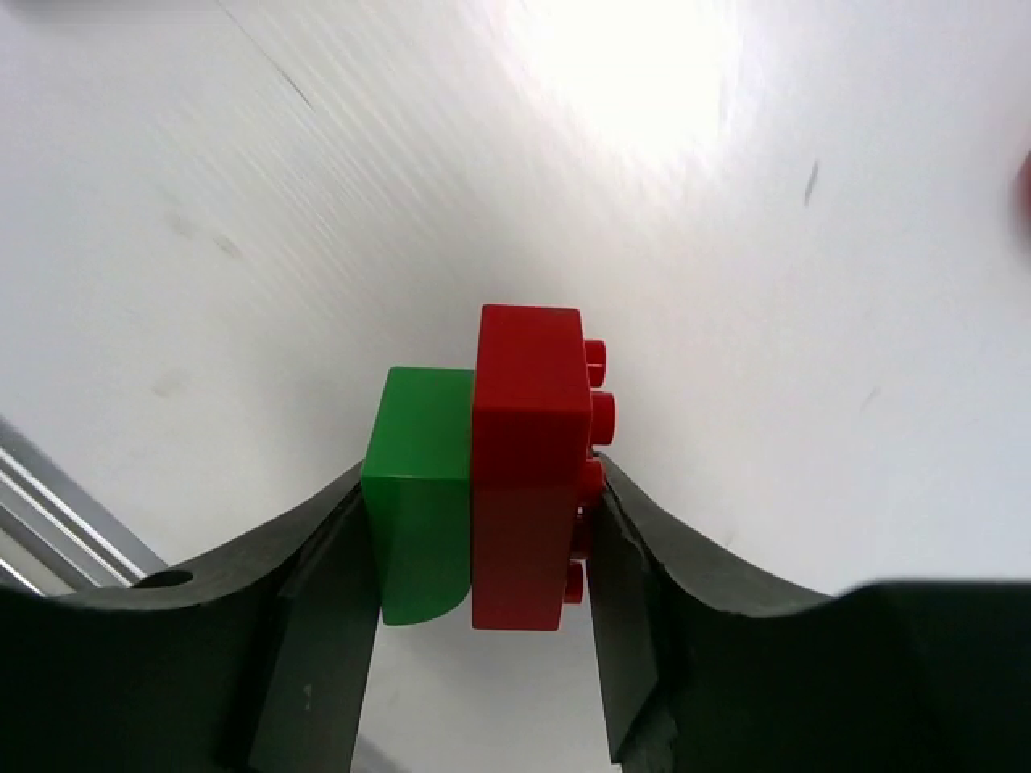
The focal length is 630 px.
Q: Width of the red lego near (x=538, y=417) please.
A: approximately 1.0 inches
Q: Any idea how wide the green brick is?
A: approximately 0.8 inches
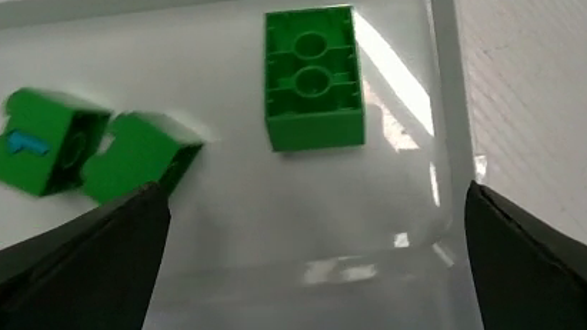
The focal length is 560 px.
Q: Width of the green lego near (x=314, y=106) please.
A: approximately 1.2 inches
